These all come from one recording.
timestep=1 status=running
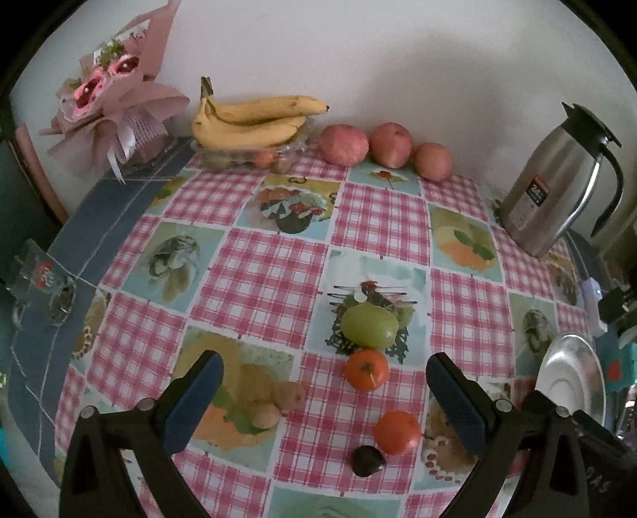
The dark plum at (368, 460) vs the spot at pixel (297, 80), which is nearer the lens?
dark plum at (368, 460)
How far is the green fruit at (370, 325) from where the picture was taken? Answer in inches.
7.9
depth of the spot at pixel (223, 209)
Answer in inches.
11.8
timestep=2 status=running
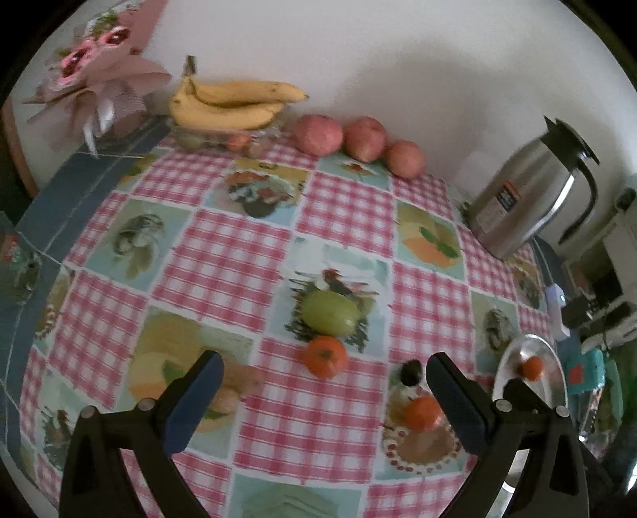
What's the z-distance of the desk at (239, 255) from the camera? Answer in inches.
9.7
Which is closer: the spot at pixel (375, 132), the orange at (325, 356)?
orange at (325, 356)
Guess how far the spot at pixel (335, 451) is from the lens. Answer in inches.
7.0
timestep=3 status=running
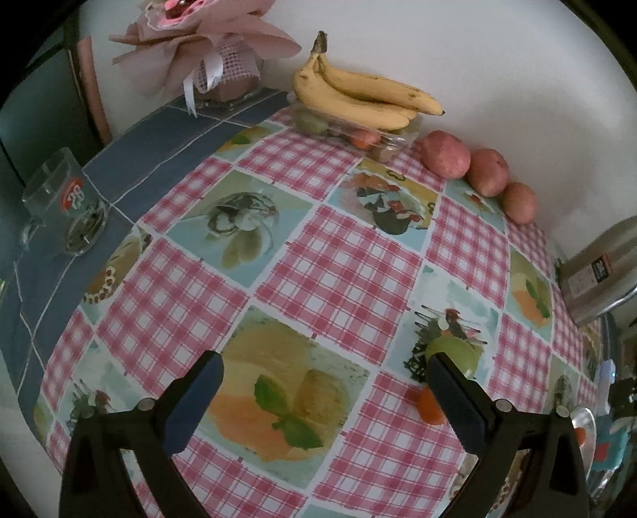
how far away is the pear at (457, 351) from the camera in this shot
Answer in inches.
6.7
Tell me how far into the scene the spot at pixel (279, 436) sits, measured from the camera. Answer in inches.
6.2
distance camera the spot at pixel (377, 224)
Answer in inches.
9.9
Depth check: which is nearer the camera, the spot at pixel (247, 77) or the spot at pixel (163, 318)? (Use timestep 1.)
spot at pixel (163, 318)
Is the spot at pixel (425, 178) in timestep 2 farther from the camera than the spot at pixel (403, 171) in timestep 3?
Yes.
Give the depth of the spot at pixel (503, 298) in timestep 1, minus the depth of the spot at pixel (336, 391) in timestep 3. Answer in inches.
3.1
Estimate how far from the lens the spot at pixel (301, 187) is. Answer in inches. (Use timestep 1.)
13.0
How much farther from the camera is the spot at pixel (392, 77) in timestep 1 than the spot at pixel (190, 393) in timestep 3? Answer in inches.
8.3
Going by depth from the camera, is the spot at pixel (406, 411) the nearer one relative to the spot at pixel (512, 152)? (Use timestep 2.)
Yes.
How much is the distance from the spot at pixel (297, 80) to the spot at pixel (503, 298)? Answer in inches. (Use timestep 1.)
18.3
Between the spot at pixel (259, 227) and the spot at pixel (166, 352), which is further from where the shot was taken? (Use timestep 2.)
spot at pixel (259, 227)
